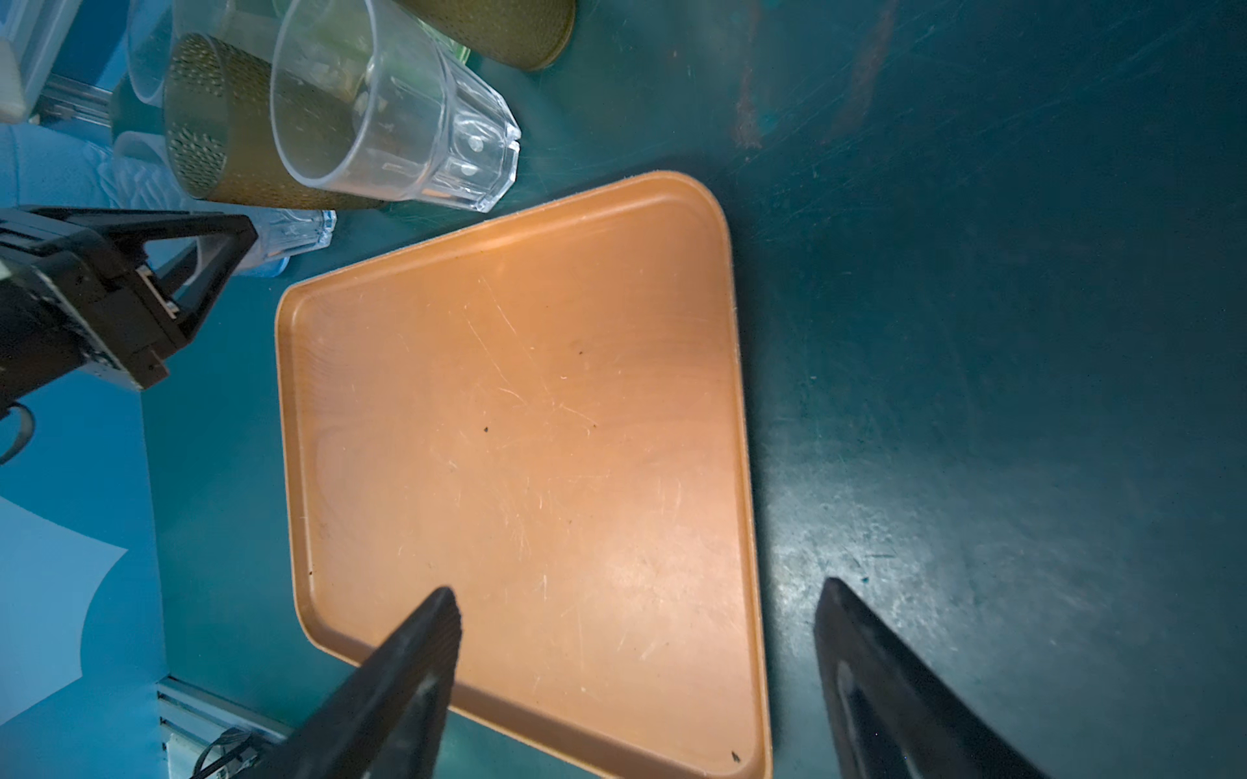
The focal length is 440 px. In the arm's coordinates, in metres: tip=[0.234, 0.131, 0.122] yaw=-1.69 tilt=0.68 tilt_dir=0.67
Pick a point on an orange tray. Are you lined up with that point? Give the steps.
Orange tray: at (508, 369)
Where the gripper would land if lowered straight down: (742, 482)
Gap right in the picture ≈ -0.136 m
Gap up in the picture ≈ 0.043 m
Picture right, in the arm's axes = (cos(yaw), sin(yaw)) = (cos(-1.69), sin(-1.69)) = (-0.119, -0.993)
Picture up, in the arm's axes = (-sin(yaw), cos(yaw)) = (0.993, -0.119)
Move = gap right × picture right + gap up × picture up = -0.136 × (-0.119, -0.993) + 0.043 × (0.993, -0.119) = (0.059, 0.130) m
New position = tip + move = (0.234, 0.131) + (0.059, 0.130) = (0.293, 0.261) m
Distance to move = √(0.059² + 0.130²) = 0.143 m
Lined up (within 0.02 m)? 0.143 ≥ 0.02, so no
